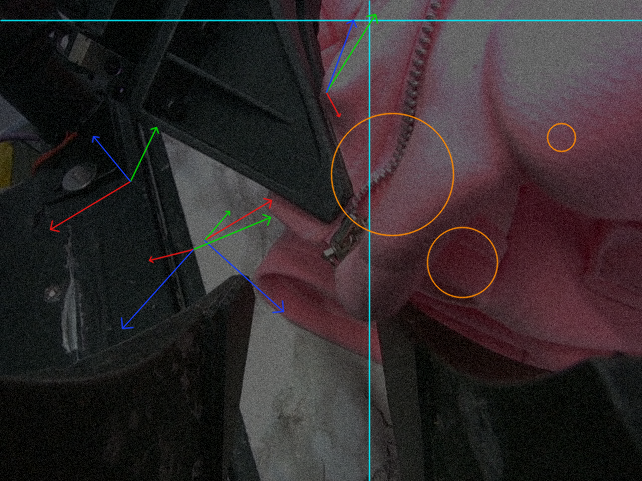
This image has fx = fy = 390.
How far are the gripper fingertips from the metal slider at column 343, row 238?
~3.2 centimeters
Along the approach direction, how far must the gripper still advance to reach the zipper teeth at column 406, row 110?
~1.5 centimeters
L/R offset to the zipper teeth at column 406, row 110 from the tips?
Right by 2.8 centimeters
